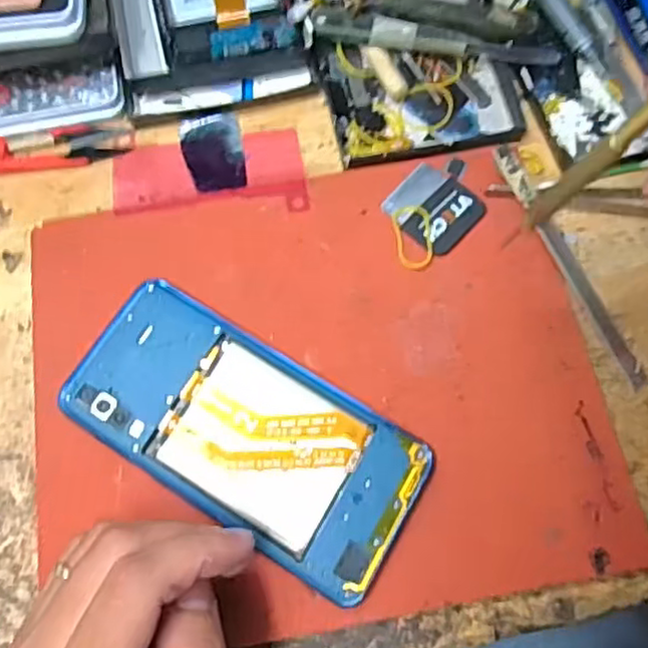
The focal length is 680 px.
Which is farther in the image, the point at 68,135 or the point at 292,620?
the point at 68,135

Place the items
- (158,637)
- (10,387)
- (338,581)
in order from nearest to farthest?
(158,637)
(338,581)
(10,387)

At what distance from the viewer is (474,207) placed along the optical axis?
1.120 ft

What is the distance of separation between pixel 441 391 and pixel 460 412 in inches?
0.48

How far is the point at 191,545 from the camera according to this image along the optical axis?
0.239 meters

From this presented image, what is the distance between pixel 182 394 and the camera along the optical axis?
1.017ft

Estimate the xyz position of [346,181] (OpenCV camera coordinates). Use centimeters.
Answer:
(1.1, -7.4, 34.7)

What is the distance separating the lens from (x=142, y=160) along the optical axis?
13.87 inches

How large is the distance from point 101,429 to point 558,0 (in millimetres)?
326

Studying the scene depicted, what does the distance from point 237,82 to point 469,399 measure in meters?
0.207

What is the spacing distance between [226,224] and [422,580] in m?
0.184

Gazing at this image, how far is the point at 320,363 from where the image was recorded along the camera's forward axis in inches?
12.67

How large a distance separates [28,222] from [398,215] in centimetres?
19.0

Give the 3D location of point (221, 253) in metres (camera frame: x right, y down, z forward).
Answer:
(-0.051, -0.036, 0.334)

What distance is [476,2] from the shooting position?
0.369 meters

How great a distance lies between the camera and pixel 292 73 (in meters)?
0.367

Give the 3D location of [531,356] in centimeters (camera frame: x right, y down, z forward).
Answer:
(9.6, 1.4, 32.7)

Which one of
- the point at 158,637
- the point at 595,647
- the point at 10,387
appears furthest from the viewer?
the point at 595,647

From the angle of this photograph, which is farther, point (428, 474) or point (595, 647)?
point (595, 647)

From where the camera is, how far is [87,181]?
0.349 m

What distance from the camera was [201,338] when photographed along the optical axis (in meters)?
0.316

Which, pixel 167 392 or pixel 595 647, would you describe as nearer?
pixel 167 392
